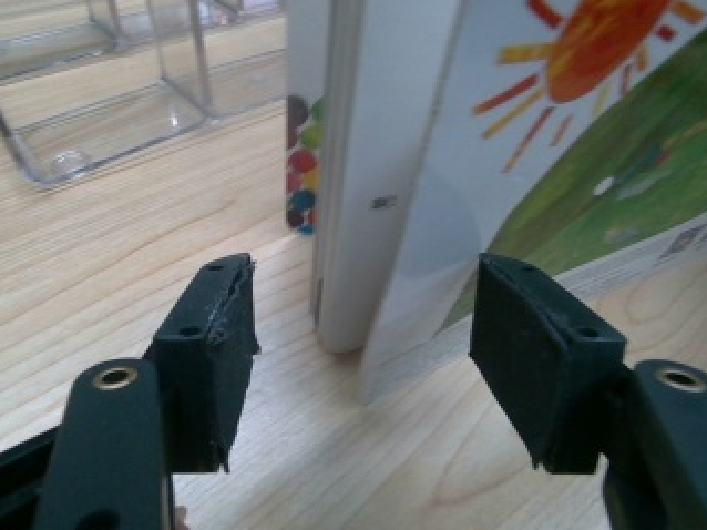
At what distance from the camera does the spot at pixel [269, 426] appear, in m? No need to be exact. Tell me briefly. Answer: Relative to the camera, the spot at pixel [269, 426] sits at a depth of 0.13m.
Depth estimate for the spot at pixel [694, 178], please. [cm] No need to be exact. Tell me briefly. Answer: The estimated depth of the spot at pixel [694, 178] from the camera is 14cm.
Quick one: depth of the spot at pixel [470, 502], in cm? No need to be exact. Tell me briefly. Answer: The spot at pixel [470, 502] sits 12cm from the camera.
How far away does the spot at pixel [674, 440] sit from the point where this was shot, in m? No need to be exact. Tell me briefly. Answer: Measured from the camera, the spot at pixel [674, 440] is 0.06m away.
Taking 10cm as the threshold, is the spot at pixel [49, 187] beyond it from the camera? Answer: Yes.
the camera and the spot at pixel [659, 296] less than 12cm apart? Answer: No.
